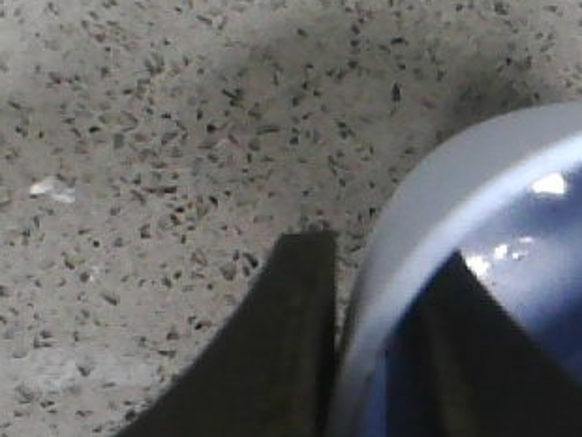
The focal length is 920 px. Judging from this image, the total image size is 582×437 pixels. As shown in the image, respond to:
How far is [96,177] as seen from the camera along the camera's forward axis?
190 millimetres

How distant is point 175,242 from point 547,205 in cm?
7.5

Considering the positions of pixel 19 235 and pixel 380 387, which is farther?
pixel 19 235

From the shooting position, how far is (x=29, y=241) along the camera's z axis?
190mm

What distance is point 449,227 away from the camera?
3.84 inches

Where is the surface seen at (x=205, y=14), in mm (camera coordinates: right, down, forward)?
(-18, -42, 189)

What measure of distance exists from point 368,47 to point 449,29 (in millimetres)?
18

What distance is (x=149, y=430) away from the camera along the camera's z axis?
0.078 metres

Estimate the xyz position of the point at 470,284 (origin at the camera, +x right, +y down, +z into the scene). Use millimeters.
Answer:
(20, 7, 105)

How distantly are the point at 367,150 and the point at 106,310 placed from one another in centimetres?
6.1

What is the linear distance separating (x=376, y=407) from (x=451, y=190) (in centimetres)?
2.6

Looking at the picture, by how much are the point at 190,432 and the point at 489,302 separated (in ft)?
0.127

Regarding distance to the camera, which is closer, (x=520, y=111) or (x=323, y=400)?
(x=323, y=400)

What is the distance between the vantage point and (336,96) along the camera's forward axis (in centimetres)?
19.1

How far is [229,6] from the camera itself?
0.189 m

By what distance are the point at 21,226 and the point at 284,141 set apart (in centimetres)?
5.4

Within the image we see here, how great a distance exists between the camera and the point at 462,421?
0.079 m

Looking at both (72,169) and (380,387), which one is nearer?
(380,387)

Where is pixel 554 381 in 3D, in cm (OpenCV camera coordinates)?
(2.4, 1.5, 8.4)

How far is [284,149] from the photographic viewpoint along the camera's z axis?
0.628 ft

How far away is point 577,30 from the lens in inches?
7.56
